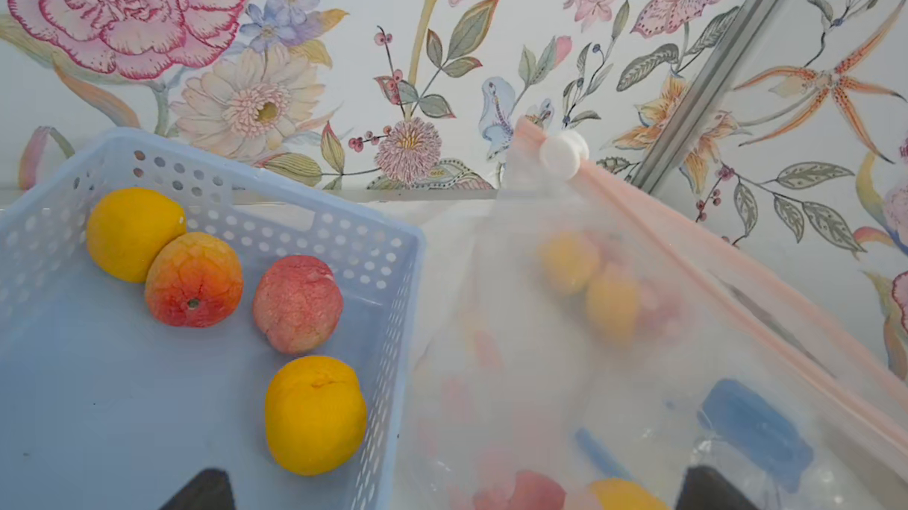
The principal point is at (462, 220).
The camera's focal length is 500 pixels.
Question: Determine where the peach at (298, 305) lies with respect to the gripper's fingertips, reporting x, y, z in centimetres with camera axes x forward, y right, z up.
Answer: (26.4, -11.5, -1.0)

